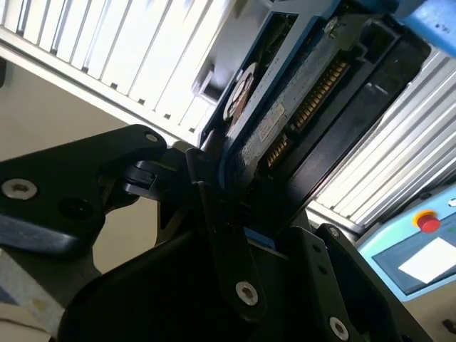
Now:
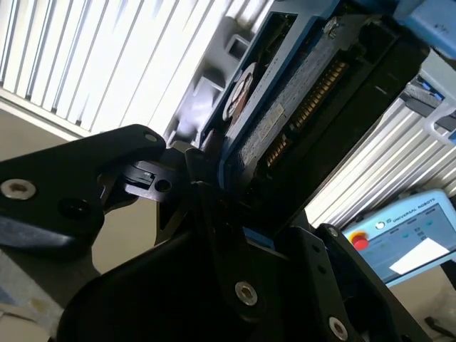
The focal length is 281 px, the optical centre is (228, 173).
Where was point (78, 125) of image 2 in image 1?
[85, 71]
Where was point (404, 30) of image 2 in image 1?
on the gripper
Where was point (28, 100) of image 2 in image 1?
[21, 37]
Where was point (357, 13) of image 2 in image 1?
on the gripper
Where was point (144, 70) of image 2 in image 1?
out of view
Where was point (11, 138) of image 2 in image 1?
[6, 127]
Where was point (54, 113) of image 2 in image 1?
[54, 55]
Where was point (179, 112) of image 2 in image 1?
[215, 53]
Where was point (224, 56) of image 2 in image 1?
out of view
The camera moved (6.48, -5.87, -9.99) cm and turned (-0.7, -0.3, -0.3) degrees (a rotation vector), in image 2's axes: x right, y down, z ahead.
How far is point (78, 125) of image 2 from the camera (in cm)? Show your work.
Match in image 1: (85, 71)
Lens distortion: small
With the camera's turn undone = (85, 71) rotated by (0.7, 0.3, 0.3) degrees = (87, 67)
Shift in y = 67 - 125 = -58 px
Pixels from centre = 67 - 173 = -106 px
Depth = (focal length × move down - pixels from centre × move ahead) / shift = (281 × (-5.87) - (-106) × (-9.99)) / (-58) = (-1649.47 - 1058.94) / (-58) = -2708.41 / (-58) = 46.7 cm
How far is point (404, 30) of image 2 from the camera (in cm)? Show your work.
Match in image 1: it moves with the camera, so can't triangulate
Depth by eye ≈ 7.5 cm
